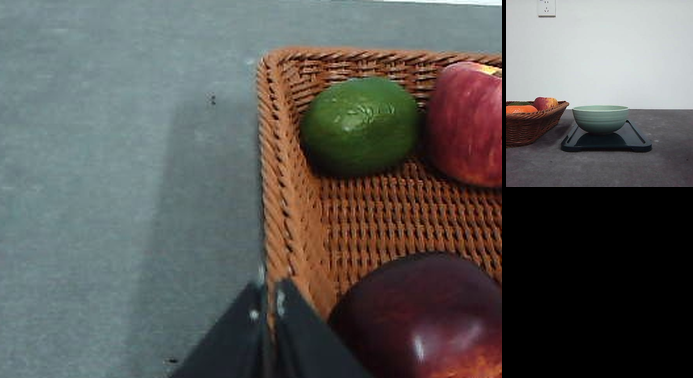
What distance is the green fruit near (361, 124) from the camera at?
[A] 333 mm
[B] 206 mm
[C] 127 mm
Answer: [A]
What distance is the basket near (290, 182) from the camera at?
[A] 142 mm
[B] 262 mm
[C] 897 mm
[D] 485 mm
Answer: [B]
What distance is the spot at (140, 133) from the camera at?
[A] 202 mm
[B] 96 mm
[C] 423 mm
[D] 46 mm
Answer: [C]
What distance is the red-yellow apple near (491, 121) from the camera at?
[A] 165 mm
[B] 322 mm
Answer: [B]
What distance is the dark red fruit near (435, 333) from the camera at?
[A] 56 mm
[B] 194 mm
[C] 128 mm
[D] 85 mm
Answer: [B]
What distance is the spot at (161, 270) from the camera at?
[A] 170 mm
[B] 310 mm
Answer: [B]
